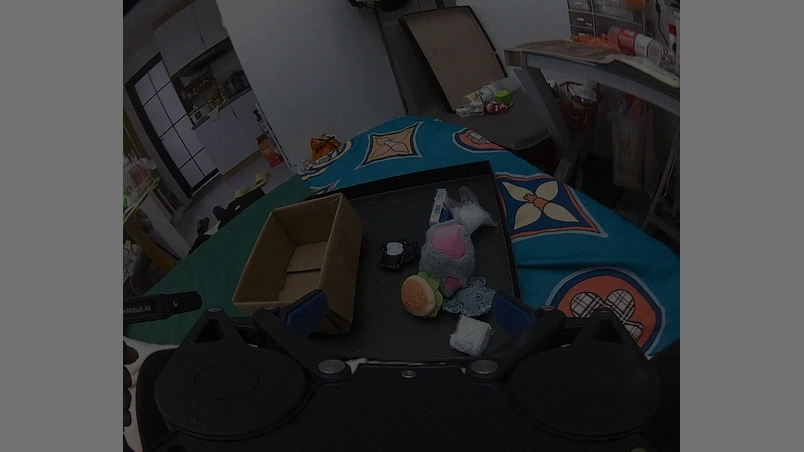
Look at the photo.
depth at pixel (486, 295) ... 30.6 cm.
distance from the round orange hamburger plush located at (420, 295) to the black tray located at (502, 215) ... 18.0 cm.
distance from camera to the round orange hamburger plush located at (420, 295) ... 31.3 cm.
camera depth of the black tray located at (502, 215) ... 38.3 cm.
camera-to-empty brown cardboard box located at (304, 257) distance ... 45.4 cm.
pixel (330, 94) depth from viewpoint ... 151.2 cm.
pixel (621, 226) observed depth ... 32.1 cm.
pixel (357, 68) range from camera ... 148.5 cm.
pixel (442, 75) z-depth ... 79.3 cm.
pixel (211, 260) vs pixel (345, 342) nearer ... Pixel (345, 342).
